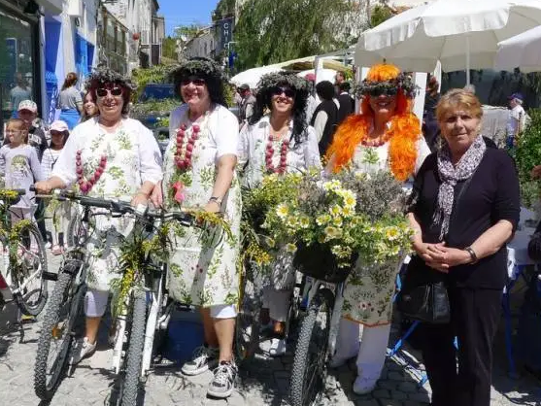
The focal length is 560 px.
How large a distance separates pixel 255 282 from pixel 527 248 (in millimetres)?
1815

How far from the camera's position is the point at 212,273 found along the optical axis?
330 centimetres

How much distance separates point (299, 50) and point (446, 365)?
23.0 metres

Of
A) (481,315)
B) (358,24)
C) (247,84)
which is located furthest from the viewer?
(358,24)

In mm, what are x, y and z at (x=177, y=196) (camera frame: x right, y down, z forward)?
(-560, -38, 3307)

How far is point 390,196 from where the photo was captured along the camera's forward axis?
285 centimetres

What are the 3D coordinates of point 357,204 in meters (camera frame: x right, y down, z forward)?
(0.44, 0.01, 2.83)

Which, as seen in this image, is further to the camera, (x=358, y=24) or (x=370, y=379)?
(x=358, y=24)

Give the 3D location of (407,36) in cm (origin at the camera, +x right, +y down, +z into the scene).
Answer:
(130, -158, 534)

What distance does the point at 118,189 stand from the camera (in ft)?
11.2

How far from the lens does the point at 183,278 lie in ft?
10.9

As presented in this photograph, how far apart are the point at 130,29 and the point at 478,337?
23796 mm

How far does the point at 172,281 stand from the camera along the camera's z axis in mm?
3373

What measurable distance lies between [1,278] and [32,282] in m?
0.85

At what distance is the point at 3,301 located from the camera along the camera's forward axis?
406 centimetres

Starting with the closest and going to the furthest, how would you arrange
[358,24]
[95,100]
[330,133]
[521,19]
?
[95,100] → [521,19] → [330,133] → [358,24]

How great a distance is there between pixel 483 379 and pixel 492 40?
4827mm

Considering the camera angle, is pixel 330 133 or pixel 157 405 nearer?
pixel 157 405

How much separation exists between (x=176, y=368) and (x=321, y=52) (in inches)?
869

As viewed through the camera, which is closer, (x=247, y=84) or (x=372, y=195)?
(x=372, y=195)

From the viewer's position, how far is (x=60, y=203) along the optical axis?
3497 mm

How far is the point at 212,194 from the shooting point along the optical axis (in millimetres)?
3138

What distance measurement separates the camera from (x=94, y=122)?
3477mm
